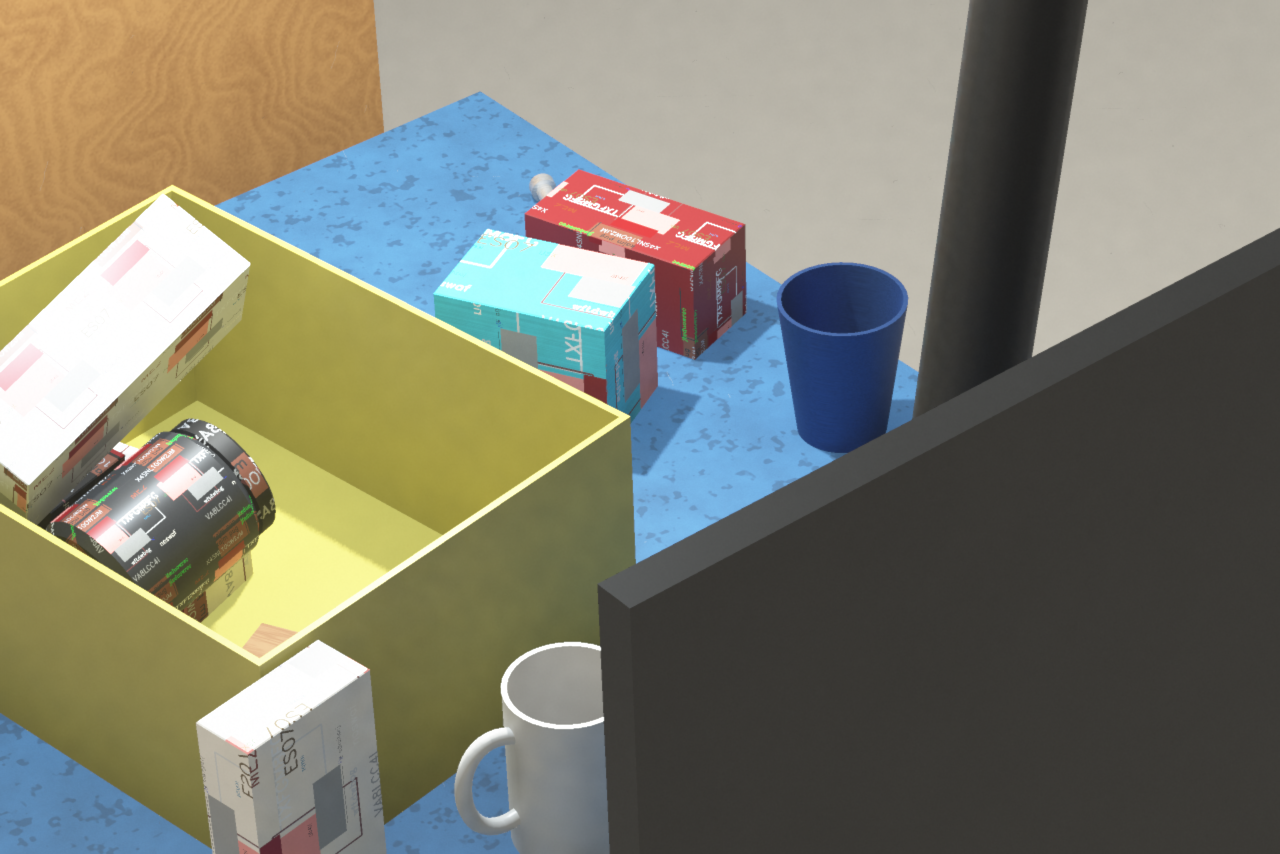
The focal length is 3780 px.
In this picture, how far from the camera is the box at pixel (661, 239)? In metres, please.
Answer:
2.55 metres
In this picture, how far from the camera is the spot at (287, 421)? In metres, please.
Answer:
2.48 metres
In this picture, how far from the camera is the spot at (411, 243)? In metres, please.
Answer:
2.70 metres
In this picture, how far from the camera is the cup at pixel (842, 351)? In metres, please.
Answer:
2.42 metres
In this picture, how far from the camera is the jar at pixel (173, 513)? In metres, please.
Answer:
2.21 metres
In this picture, how far from the camera is the spot at (356, 645)? In metres, please.
Answer:
2.11 metres
